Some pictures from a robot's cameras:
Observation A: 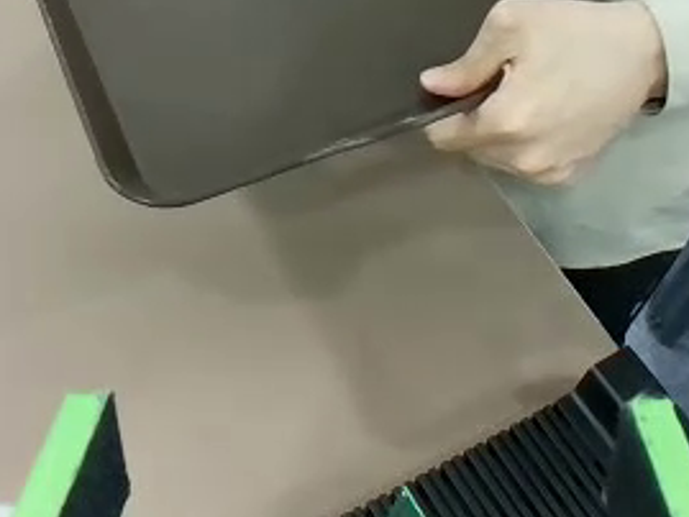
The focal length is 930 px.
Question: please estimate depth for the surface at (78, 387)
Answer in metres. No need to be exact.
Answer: That's 0.55 meters.

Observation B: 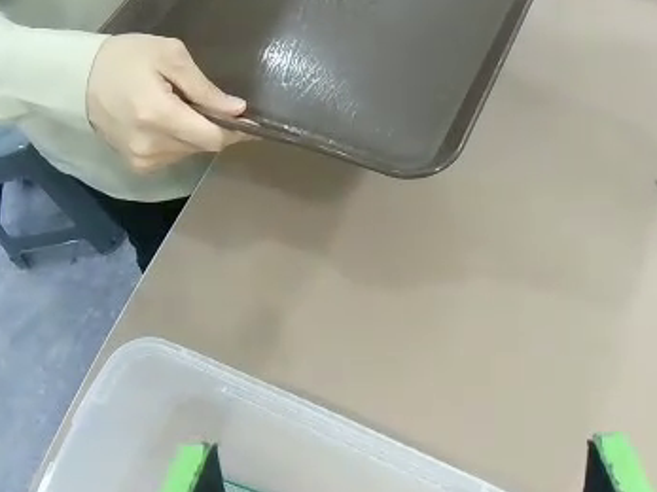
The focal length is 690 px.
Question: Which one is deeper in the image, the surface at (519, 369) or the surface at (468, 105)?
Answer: The surface at (519, 369), it's more distant.

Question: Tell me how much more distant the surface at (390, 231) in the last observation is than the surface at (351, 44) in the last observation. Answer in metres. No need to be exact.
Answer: It's 0.13 meters deeper.

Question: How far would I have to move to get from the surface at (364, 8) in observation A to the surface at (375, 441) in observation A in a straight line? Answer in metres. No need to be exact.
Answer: I'd say 0.25 meters.

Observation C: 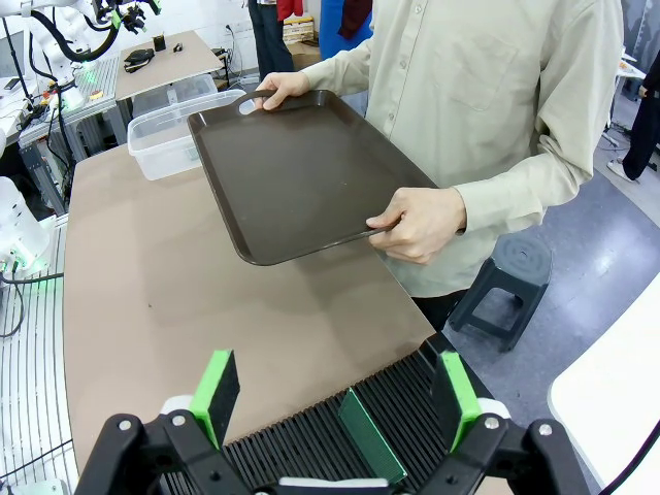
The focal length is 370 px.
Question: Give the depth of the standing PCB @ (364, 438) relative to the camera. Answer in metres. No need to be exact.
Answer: That's 0.41 meters.

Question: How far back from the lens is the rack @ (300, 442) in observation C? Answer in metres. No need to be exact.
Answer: Looks like 0.43 meters.

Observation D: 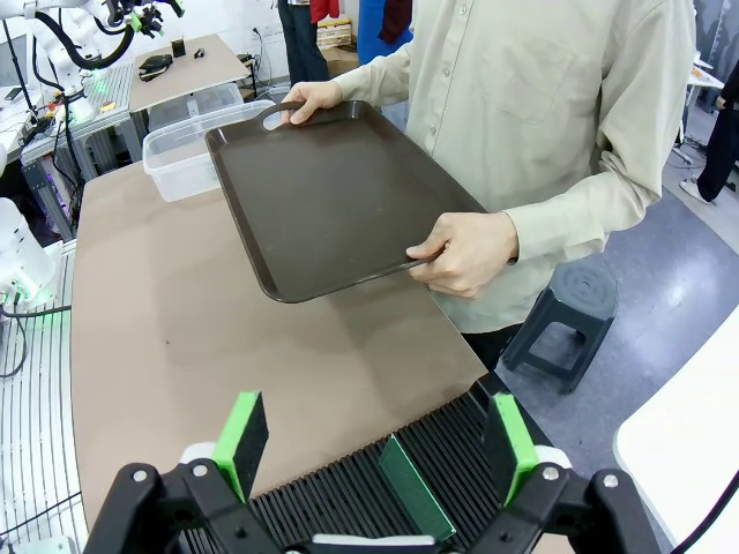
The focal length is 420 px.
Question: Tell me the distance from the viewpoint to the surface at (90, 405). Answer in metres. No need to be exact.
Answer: About 0.50 meters from the camera.

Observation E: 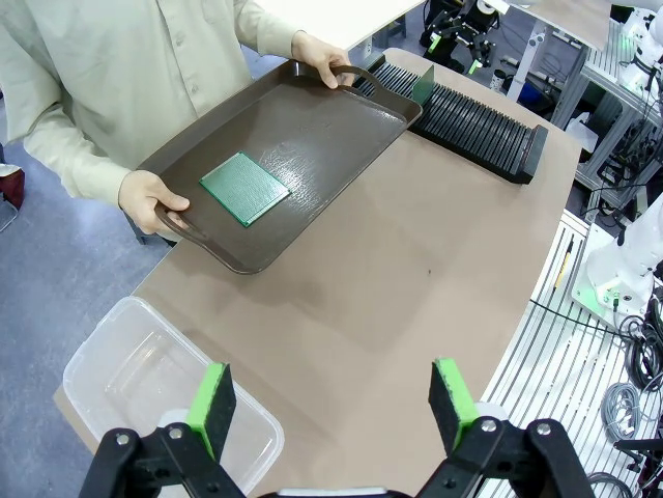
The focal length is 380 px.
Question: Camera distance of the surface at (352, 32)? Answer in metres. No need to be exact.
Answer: 0.98 meters.

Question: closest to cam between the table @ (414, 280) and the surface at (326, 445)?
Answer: That's the surface at (326, 445).

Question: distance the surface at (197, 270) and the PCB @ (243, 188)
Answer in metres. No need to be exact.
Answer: 0.21 meters or so.

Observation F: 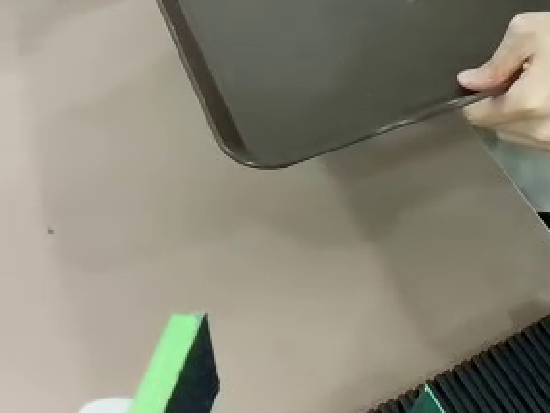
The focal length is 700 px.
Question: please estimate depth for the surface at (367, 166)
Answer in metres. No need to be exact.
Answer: Estimated at 0.64 meters.

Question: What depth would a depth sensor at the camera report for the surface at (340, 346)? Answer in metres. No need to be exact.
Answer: Looks like 0.54 meters.

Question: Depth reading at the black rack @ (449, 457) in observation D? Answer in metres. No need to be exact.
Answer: The camera is 0.47 meters from the black rack @ (449, 457) in observation D.

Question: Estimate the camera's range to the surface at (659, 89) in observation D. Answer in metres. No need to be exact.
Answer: The surface at (659, 89) in observation D sits about 0.35 meters away.

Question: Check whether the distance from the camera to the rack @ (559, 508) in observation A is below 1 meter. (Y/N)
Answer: Y

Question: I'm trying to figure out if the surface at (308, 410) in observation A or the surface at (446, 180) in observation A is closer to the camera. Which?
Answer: the surface at (308, 410) in observation A

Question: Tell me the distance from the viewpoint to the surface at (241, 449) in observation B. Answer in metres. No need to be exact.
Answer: Somewhere near 0.54 meters.

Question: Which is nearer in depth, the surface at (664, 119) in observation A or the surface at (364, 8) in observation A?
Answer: The surface at (364, 8) in observation A is nearer.

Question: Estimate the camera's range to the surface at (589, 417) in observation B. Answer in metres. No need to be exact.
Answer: Its depth is about 0.52 meters.

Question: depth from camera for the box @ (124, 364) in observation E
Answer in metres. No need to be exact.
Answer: The depth is 0.55 meters.

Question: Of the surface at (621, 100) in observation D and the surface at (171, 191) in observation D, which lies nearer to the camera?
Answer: That would be the surface at (621, 100) in observation D.

